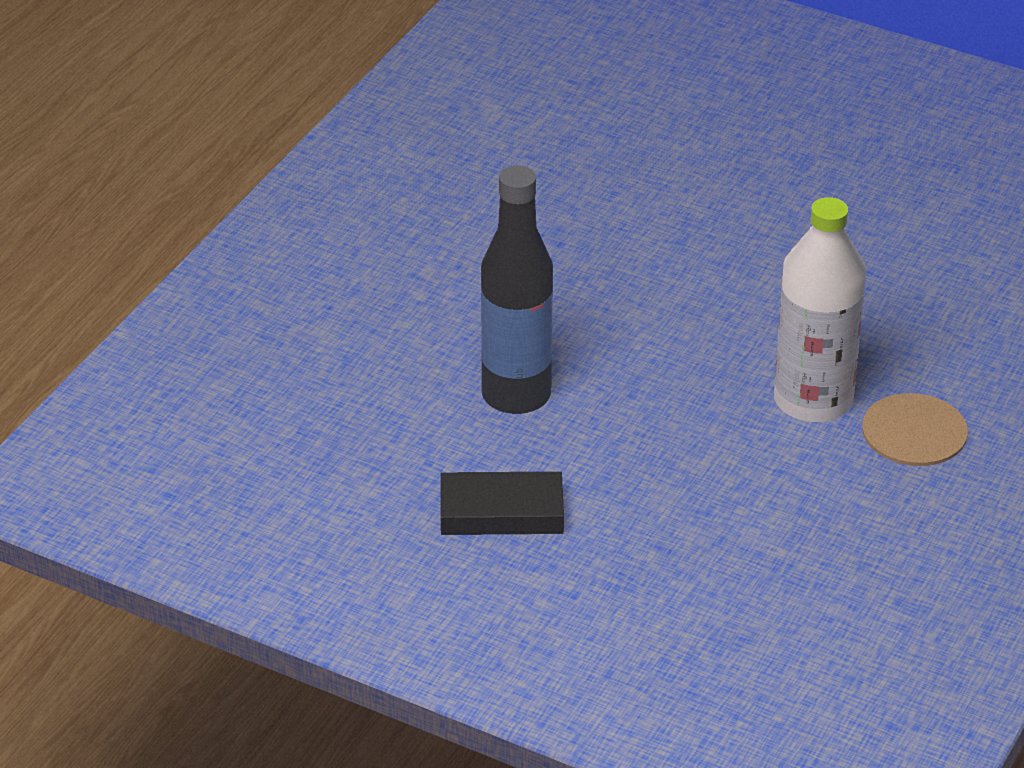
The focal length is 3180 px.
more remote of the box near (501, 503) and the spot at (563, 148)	spot at (563, 148)
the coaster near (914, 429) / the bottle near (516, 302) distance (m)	0.36
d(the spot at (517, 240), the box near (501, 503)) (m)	0.22
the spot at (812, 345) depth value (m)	2.66
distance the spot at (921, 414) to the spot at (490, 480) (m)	0.38
